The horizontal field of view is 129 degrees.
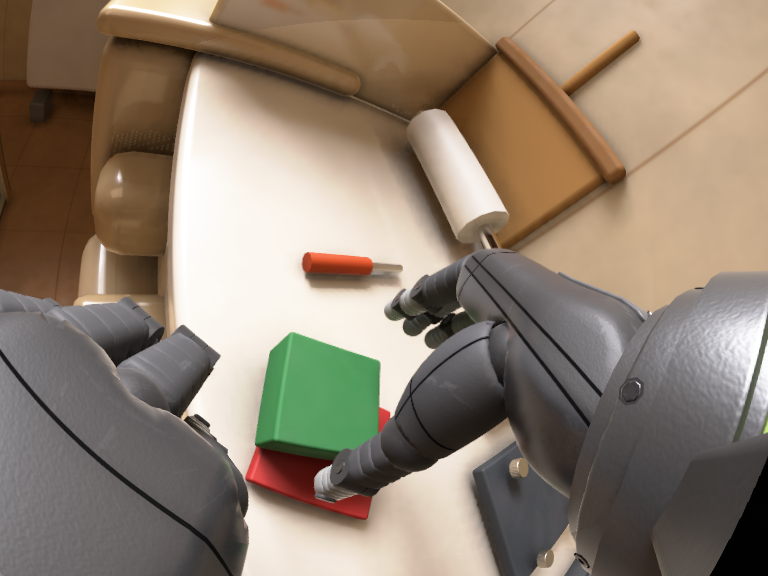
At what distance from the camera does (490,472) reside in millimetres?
250

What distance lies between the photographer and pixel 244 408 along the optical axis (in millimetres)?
184

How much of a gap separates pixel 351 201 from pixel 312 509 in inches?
10.94

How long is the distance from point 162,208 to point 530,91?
20.76 inches

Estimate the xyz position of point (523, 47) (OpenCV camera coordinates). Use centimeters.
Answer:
(21.6, -37.2, 40.8)

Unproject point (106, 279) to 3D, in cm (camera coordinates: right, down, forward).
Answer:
(-49.9, -1.5, 47.5)

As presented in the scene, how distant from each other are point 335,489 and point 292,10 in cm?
46.0

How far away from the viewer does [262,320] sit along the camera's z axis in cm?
22.0

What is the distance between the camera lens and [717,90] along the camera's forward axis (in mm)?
212

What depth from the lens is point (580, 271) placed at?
14.64 inches

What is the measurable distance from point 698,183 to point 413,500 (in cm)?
42.8

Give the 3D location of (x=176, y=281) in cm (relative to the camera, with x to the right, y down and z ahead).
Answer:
(-13.6, -0.4, 19.6)

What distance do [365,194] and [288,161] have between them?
92 millimetres

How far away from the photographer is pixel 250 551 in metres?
0.14

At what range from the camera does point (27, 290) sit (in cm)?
62.5

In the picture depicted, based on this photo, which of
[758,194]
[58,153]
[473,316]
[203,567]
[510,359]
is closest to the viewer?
[203,567]

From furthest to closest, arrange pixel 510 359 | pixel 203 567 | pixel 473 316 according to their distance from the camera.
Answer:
pixel 473 316 → pixel 510 359 → pixel 203 567

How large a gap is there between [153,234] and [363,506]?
1.386ft

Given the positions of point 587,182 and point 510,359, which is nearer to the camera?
point 510,359

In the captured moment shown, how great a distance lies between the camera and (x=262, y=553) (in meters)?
0.14

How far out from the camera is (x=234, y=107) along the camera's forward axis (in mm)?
299

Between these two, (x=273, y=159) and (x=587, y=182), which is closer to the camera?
(x=273, y=159)

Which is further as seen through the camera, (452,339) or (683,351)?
(452,339)
